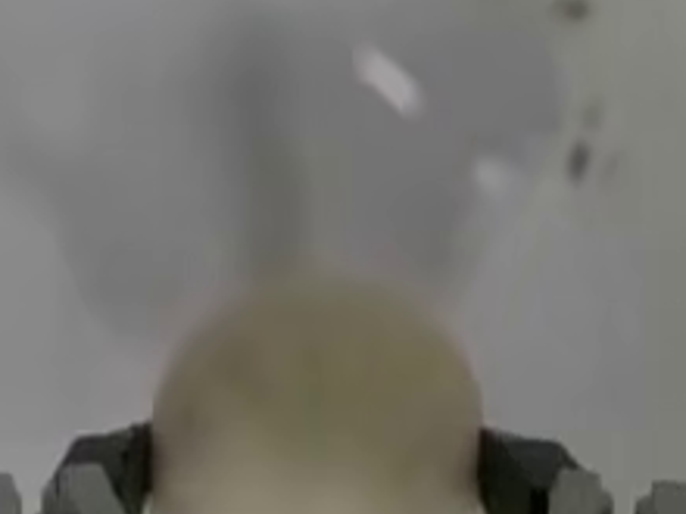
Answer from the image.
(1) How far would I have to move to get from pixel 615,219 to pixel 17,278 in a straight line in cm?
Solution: 19.8
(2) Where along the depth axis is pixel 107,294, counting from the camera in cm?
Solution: 30.8
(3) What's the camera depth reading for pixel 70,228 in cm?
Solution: 30.6
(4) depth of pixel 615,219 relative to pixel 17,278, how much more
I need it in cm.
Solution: 5.2
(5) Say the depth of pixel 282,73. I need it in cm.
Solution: 32.3
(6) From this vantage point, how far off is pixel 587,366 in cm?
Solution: 34.8
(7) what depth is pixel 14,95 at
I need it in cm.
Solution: 30.1
